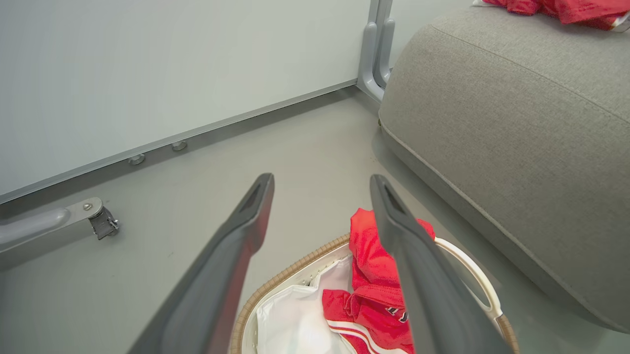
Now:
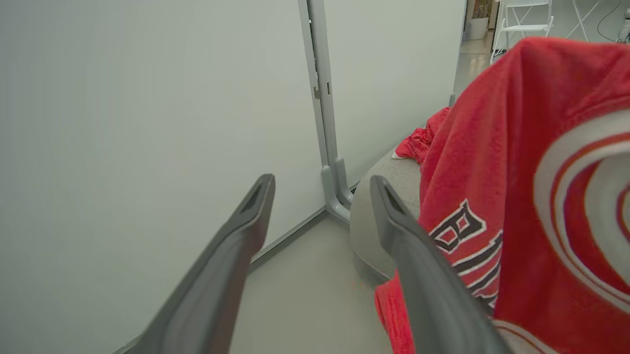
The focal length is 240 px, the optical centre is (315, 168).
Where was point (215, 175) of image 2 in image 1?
out of view
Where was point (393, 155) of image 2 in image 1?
[476, 2]
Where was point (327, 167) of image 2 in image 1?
[373, 25]
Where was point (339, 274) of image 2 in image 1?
[354, 149]
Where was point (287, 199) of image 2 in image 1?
[316, 51]
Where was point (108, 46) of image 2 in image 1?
out of view
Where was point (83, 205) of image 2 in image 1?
out of view
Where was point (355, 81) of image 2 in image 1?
out of view
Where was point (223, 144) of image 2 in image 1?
out of view
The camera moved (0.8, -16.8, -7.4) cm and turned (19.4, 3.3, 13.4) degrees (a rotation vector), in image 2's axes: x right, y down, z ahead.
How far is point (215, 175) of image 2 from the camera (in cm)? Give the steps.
Match in image 1: out of view, so can't triangulate
Depth by eye ≈ 57.1 cm
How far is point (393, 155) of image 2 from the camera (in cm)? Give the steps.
Match in image 1: (476, 2)
Lens distortion: too large to triangulate
Depth by eye ≈ 58.3 cm
